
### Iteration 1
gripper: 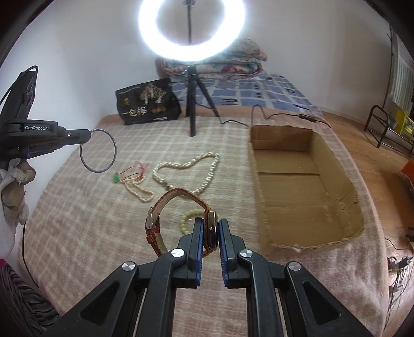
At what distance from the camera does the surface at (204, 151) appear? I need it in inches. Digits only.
14.6
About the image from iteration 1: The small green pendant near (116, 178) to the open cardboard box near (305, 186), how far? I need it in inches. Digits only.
16.4
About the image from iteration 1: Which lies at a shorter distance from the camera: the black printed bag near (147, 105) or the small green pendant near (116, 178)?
small green pendant

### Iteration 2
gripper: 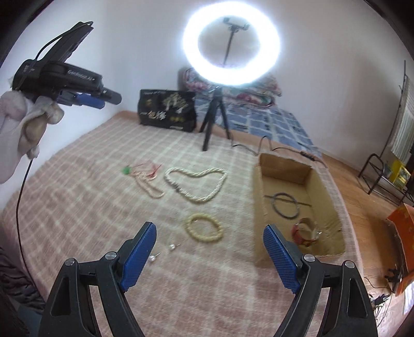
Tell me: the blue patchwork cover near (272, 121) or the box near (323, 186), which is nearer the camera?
box
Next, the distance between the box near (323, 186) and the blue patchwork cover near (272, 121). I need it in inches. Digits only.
28.4
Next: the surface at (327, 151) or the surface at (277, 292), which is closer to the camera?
surface at (277, 292)

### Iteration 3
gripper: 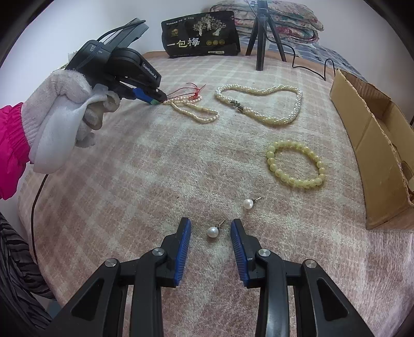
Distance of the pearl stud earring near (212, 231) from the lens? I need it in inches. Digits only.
4.7

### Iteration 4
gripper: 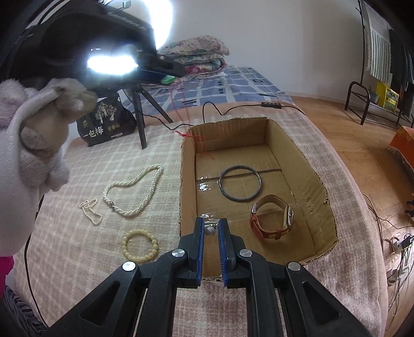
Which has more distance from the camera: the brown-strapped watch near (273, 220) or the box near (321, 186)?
brown-strapped watch
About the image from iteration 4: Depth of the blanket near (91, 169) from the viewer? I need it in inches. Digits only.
15.0

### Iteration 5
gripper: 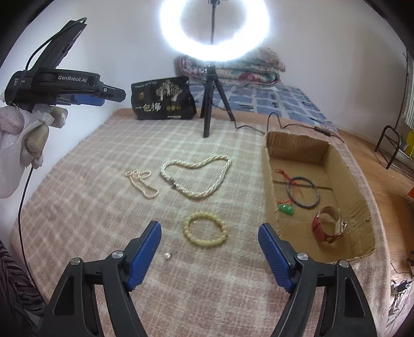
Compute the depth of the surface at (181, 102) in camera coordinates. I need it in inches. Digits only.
18.6
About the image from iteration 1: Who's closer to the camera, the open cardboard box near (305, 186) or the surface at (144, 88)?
open cardboard box near (305, 186)
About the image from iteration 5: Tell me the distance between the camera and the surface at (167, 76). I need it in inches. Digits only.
36.5
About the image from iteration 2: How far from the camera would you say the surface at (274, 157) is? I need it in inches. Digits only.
14.8
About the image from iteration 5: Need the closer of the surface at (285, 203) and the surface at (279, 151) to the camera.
surface at (285, 203)
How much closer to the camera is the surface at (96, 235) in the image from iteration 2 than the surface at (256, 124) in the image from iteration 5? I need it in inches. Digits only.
9.9
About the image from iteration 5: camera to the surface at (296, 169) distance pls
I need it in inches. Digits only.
11.9
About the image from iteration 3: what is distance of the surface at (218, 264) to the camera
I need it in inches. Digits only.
4.3
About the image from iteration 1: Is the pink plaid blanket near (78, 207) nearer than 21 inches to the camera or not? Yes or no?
yes
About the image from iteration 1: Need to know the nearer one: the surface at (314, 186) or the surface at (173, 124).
surface at (314, 186)
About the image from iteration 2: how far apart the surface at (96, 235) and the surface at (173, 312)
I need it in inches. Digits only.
7.2
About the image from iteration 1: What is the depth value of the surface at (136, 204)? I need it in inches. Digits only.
11.1
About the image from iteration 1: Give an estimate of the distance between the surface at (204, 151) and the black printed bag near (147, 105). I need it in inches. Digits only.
11.8
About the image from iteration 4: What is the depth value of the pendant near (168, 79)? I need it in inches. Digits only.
5.8
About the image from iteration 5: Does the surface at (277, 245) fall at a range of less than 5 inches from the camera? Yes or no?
yes
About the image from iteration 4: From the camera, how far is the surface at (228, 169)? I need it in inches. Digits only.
11.0
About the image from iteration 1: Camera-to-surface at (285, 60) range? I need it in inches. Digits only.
43.0
